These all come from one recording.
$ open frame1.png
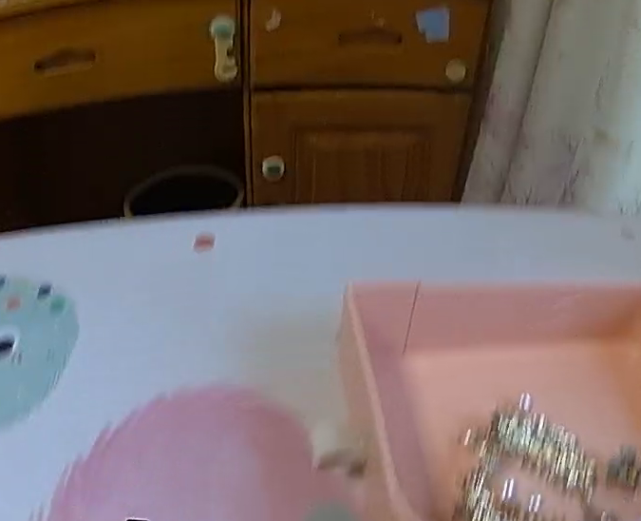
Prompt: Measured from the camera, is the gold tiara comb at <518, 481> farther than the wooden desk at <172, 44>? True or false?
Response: false

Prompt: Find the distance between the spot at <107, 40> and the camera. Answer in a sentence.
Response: The spot at <107, 40> has a depth from the camera of 71.5 cm.

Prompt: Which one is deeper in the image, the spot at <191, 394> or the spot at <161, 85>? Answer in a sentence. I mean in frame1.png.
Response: Comparing the spot at <191, 394> and the spot at <161, 85>, the more distant object is the spot at <161, 85>.

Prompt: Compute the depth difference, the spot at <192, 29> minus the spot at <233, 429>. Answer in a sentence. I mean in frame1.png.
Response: The depth offset of the spot at <192, 29> relative to the spot at <233, 429> is 47.5 cm.

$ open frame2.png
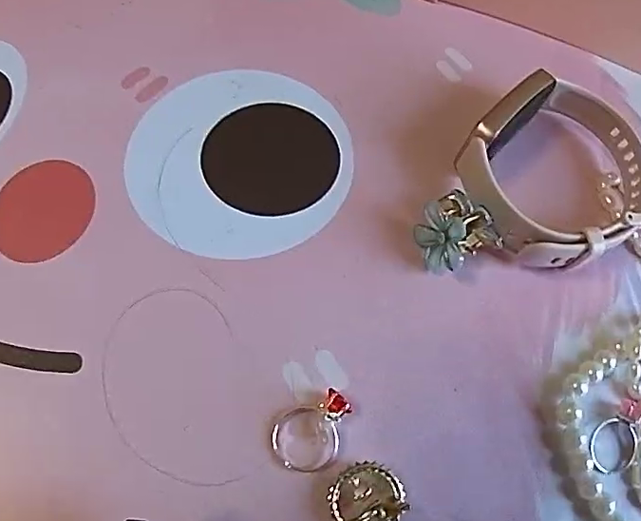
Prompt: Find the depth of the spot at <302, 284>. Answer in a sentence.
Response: Looking through the camera, the spot at <302, 284> is about 15.9 cm away.

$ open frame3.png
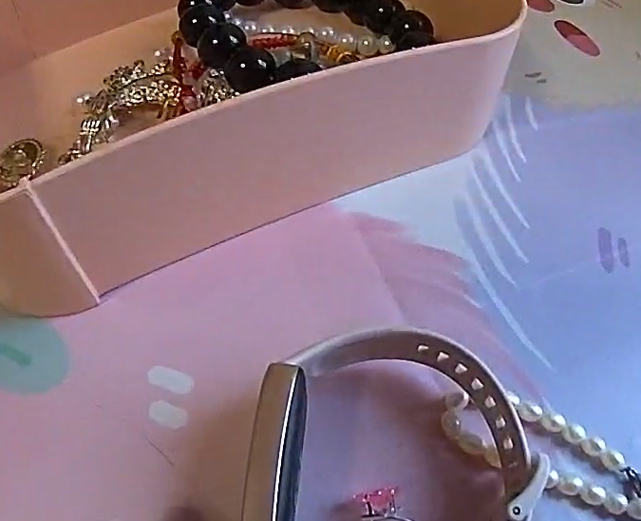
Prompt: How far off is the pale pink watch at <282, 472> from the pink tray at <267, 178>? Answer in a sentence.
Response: Between the pink tray at <267, 178> and the pale pink watch at <282, 472>, the distance is 7.5 cm.

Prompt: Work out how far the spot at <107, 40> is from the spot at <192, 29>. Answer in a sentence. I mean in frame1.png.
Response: The straight-line distance between the spot at <107, 40> and the spot at <192, 29> is 11.4 cm.

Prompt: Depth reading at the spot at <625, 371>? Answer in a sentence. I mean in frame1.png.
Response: The range from the camera to the spot at <625, 371> is 28.5 cm.

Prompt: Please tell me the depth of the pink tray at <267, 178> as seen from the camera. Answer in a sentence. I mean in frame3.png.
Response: From where the picture was taken, the pink tray at <267, 178> is about 14.8 cm away.

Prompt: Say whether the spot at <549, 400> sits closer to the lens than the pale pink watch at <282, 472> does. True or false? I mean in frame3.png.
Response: false

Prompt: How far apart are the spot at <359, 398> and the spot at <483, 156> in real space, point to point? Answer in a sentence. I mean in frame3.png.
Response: The spot at <483, 156> lies at a distance from the spot at <359, 398> of about 8.9 cm.

